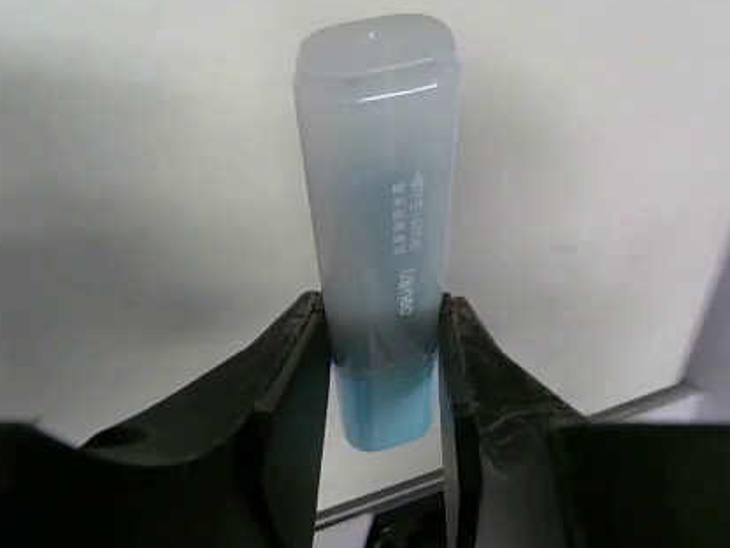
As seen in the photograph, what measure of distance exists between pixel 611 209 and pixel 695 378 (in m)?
0.28

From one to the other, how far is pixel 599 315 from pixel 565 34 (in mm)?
215

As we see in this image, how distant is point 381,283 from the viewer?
0.12 m

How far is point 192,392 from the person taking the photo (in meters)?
0.09

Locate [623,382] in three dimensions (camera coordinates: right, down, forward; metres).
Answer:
(0.210, 0.087, 0.551)

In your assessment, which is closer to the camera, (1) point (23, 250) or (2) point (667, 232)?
(1) point (23, 250)

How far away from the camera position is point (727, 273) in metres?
0.59

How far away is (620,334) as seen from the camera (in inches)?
20.28

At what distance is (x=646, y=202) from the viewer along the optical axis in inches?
18.36

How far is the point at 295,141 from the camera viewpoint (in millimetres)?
276

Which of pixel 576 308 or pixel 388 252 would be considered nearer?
pixel 388 252

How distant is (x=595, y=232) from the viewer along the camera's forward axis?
1.440 feet

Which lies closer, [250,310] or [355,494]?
[250,310]

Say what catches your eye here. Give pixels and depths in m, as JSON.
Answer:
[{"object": "light-blue marker", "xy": [379, 181], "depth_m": 0.107}]

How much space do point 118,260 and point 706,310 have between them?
0.53m

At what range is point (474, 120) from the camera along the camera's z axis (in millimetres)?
333

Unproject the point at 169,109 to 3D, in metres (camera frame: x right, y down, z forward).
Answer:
(-0.067, -0.057, 0.240)

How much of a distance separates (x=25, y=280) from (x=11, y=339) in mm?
22
